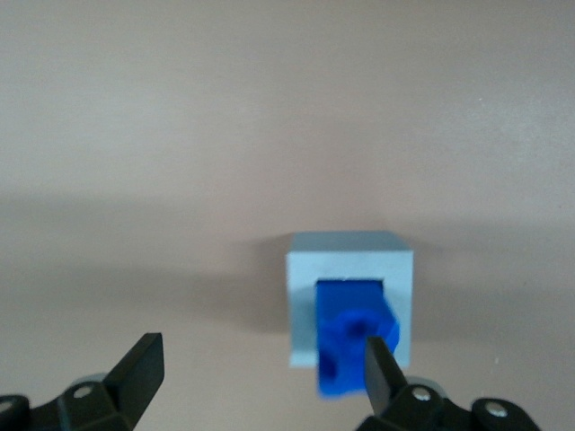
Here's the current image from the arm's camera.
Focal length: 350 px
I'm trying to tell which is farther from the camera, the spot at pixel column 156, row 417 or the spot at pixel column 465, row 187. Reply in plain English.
The spot at pixel column 156, row 417 is deeper.

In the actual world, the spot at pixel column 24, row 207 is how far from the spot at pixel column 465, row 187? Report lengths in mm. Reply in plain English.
They're about 428 millimeters apart.

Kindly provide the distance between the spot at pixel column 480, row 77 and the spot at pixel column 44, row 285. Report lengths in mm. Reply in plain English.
It's about 466 millimeters.

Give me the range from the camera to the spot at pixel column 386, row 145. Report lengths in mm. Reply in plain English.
About 315 millimeters.

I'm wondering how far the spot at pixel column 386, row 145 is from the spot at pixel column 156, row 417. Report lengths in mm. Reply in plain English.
roughly 370 millimeters

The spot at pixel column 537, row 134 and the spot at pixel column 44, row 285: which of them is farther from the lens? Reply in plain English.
The spot at pixel column 44, row 285 is farther.

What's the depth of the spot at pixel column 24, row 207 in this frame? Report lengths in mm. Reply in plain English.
Estimated at 343 millimeters.

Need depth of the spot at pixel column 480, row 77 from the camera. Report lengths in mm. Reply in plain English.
I'd say 302 millimeters.

